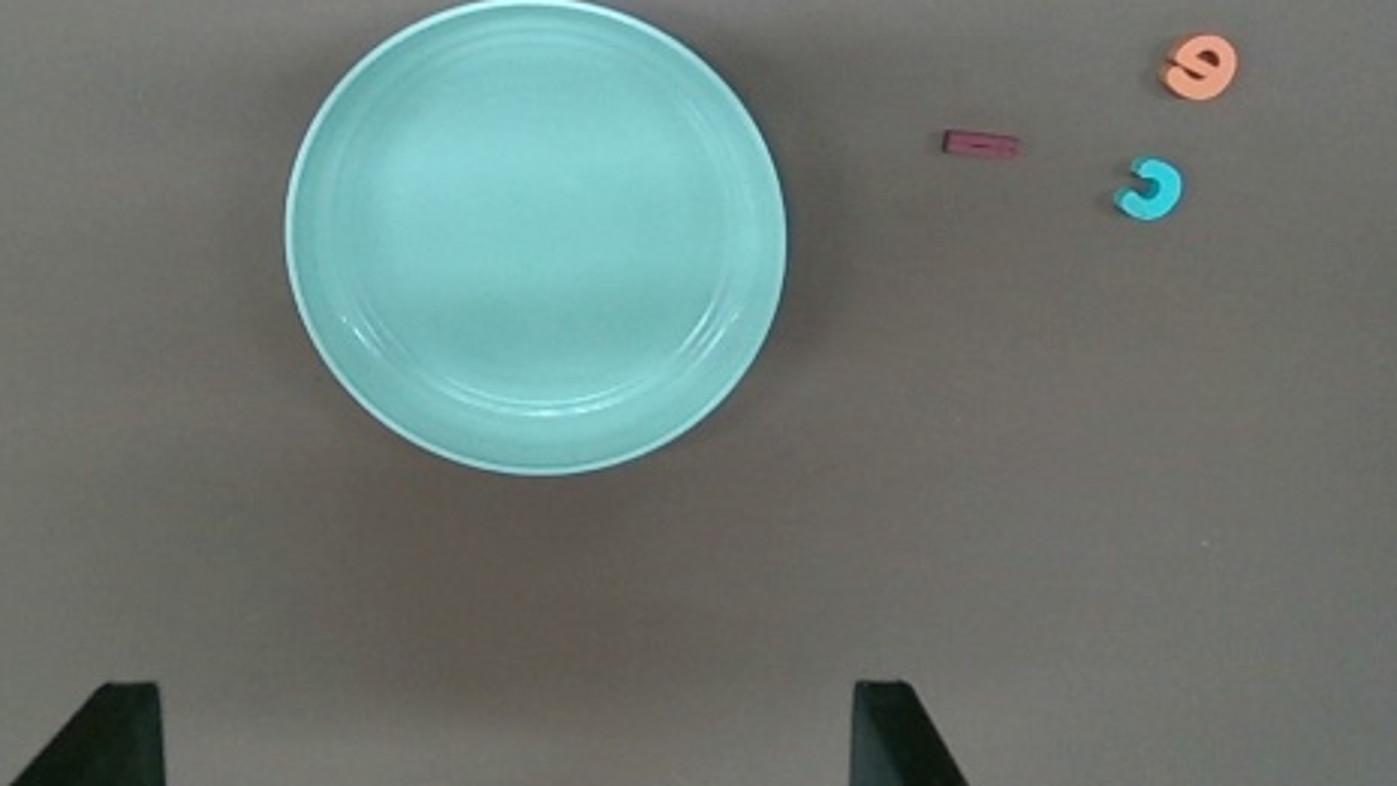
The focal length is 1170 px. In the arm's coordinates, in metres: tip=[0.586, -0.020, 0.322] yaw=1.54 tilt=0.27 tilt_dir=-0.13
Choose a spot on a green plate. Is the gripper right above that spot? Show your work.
Green plate: pixel (537, 245)
Spot straight below the gripper: (576, 139)
Gap right in the picture ~ -0.018 m
Gap up in the picture ~ -0.045 m
Picture right, in the arm's axes = (cos(yaw), sin(yaw)) = (cos(1.54), sin(1.54)) = (0.031, 1.000)
Picture up, in the arm's axes = (-sin(yaw), cos(yaw)) = (-1.000, 0.031)
Move = gap right * picture right + gap up * picture up = -0.018 * (0.031, 1.000) + (-0.045) * (-1.000, 0.031) = (0.044, -0.019) m
Target = tip + move = (0.586, -0.020) + (0.044, -0.019) = (0.630, -0.039) m
Distance to move = sqrt(0.044**2 + (-0.019)**2) = 0.048 m
Lined up (within 0.02 m)? 0.048 >= 0.02, so no
